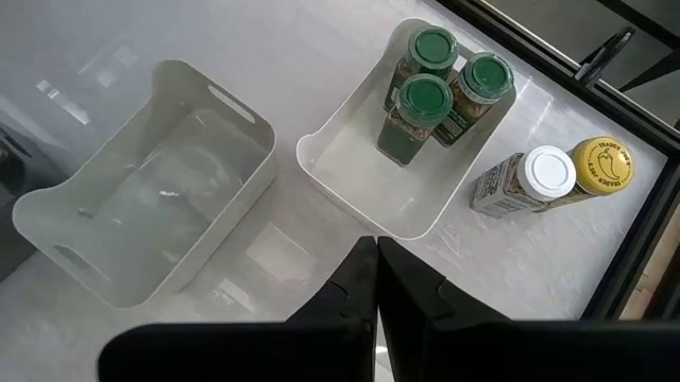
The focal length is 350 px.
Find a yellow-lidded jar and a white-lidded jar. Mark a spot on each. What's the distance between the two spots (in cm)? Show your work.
Yellow-lidded jar: pixel (602, 166), depth ≈ 28.3 cm
White-lidded jar: pixel (528, 180), depth ≈ 28.0 cm
Difference across the image ≈ 6.5 cm
Depth difference = 28.3 - 28.0 = 0.3 cm
Distance = √(difference across the image² + depth difference²) = √(6.5² + 0.3²) = 6.5 cm
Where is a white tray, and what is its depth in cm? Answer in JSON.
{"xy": [352, 175], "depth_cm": 37.9}
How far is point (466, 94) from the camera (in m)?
0.300
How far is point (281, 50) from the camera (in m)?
0.415
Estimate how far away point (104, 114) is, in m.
0.384
